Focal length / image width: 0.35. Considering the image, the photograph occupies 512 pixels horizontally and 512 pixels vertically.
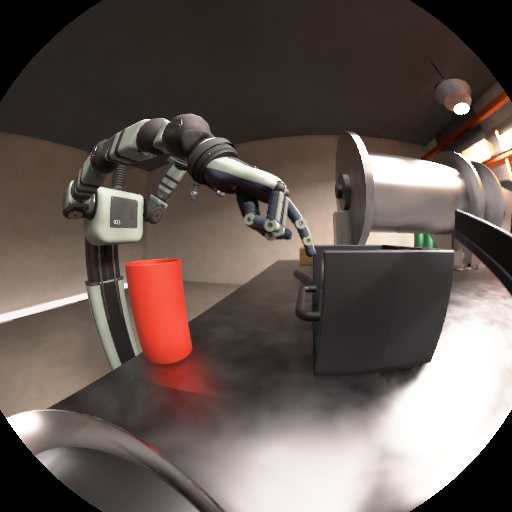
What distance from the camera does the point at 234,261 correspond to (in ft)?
13.928

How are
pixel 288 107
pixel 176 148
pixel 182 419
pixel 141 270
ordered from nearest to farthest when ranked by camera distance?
pixel 182 419 → pixel 141 270 → pixel 176 148 → pixel 288 107

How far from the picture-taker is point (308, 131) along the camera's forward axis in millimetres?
3328

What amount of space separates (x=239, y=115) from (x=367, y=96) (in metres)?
2.467

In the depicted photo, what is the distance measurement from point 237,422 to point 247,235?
4.056 meters

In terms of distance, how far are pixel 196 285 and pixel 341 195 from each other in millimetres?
4029

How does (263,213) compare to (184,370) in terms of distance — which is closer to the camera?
(184,370)

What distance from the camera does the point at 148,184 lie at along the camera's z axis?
4.872 metres

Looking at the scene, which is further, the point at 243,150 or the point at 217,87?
the point at 243,150

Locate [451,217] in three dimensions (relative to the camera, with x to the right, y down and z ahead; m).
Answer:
(0.882, -0.174, 0.449)

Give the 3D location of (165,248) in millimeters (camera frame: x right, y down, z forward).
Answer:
(-2648, -219, 4809)

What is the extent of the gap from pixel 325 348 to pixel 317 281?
19.1 cm

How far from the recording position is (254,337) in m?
0.246

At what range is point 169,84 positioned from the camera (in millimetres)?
1635

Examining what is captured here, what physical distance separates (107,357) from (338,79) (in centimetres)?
396.9

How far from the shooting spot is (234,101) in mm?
2346

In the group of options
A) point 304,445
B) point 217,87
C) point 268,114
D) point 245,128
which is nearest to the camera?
point 304,445

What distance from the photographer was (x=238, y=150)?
3.984 metres

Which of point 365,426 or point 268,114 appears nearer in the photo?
point 365,426

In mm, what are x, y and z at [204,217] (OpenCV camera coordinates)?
(-1307, -977, 4371)

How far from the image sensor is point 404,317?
0.122 metres

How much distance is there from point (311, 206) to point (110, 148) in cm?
384.4

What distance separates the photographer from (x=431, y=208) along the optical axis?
0.472 meters
